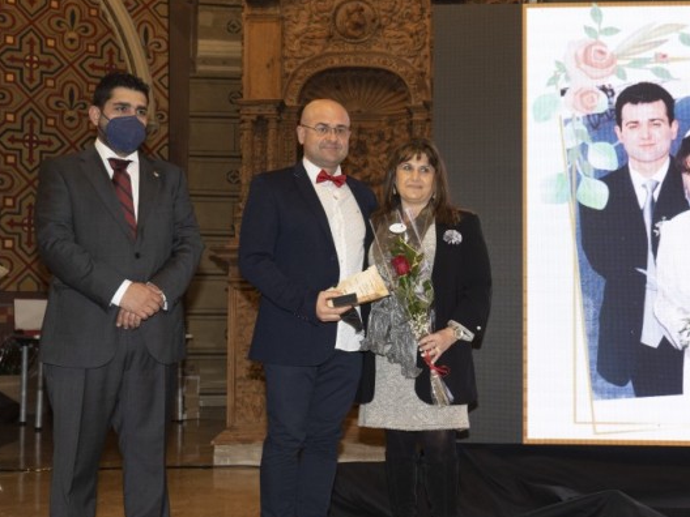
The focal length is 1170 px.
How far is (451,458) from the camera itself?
3.87 meters

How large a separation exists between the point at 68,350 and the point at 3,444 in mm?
4236

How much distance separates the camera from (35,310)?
8780 millimetres

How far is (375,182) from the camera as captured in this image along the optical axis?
8177 millimetres

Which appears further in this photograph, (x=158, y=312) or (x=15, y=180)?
(x=15, y=180)

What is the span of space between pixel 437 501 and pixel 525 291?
1129 mm

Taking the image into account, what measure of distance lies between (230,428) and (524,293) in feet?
8.39

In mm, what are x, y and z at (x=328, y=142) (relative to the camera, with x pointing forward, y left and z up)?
(3900, 54, 385)

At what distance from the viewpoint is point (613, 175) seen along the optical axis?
4694 mm

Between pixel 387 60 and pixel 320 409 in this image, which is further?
pixel 387 60

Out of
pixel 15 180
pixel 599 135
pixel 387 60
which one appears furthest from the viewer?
pixel 15 180

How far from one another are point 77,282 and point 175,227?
440 mm

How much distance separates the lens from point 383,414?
388cm

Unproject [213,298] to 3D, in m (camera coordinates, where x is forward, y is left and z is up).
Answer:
(9.89, 1.10, -0.34)

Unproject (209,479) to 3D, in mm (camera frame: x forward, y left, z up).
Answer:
(6053, 696, -1140)

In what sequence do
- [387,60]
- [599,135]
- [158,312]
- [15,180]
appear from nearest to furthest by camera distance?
[158,312] < [599,135] < [387,60] < [15,180]

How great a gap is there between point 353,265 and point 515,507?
4.14 ft

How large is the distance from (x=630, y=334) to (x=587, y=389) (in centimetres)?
28

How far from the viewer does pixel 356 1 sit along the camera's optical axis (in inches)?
311

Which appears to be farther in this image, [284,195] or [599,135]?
[599,135]

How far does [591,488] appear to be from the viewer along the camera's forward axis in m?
4.55

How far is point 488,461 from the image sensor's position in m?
4.74

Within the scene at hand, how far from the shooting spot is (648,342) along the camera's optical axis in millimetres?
4616
